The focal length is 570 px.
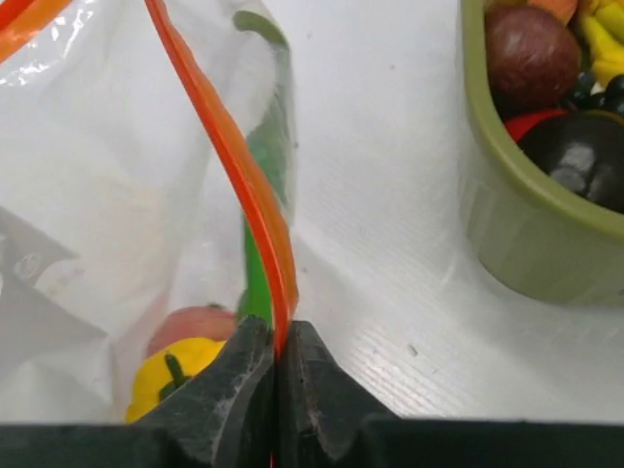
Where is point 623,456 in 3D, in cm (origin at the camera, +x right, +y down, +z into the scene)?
(1.8, 1.3, 3.3)

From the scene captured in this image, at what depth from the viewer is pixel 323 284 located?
390mm

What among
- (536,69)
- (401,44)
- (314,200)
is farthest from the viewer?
(401,44)

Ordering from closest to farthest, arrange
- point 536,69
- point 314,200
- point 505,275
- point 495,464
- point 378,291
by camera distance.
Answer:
1. point 495,464
2. point 536,69
3. point 505,275
4. point 378,291
5. point 314,200

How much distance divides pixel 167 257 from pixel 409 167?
186mm

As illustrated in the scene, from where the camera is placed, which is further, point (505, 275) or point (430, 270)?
point (430, 270)

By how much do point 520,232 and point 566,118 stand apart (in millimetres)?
55

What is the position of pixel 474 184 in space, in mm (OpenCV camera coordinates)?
(84, -25, 299)

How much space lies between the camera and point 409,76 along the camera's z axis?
1.464ft

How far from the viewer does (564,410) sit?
343 millimetres

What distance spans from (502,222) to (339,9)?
0.271m

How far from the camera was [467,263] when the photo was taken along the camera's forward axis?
15.13 inches

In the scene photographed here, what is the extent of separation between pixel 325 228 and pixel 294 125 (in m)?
0.089

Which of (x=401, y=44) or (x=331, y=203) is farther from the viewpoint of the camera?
(x=401, y=44)

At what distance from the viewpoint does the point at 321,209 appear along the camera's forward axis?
41.1cm

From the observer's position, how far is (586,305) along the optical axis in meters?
0.366

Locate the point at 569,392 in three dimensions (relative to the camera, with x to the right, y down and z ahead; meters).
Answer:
(0.156, 0.096, 0.346)

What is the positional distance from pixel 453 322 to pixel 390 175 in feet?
0.378

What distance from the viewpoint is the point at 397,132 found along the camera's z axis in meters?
0.429

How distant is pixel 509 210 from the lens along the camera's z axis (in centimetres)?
26.8

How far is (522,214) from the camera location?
0.257 m

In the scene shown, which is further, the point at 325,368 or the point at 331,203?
the point at 331,203

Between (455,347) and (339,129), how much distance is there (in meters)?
0.182
